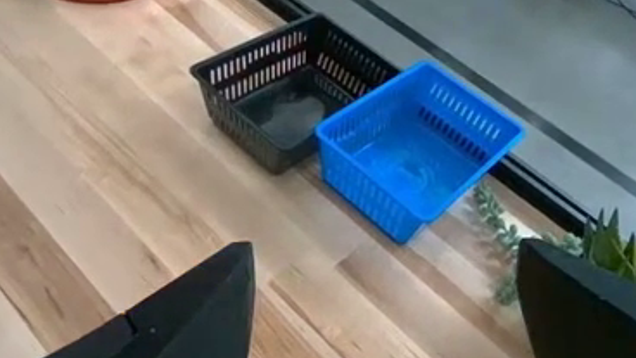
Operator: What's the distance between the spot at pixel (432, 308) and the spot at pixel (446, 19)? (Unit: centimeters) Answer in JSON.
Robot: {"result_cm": 218.2}
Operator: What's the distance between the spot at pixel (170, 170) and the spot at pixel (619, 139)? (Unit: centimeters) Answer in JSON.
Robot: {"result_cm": 206.7}
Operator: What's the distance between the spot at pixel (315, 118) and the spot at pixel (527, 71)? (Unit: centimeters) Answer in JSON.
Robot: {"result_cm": 197.0}
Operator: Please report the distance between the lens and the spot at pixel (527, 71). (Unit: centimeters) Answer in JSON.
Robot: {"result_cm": 225.4}
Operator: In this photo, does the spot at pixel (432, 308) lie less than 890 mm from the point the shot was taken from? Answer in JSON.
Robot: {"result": true}
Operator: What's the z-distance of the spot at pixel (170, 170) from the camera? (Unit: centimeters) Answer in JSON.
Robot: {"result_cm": 44.8}
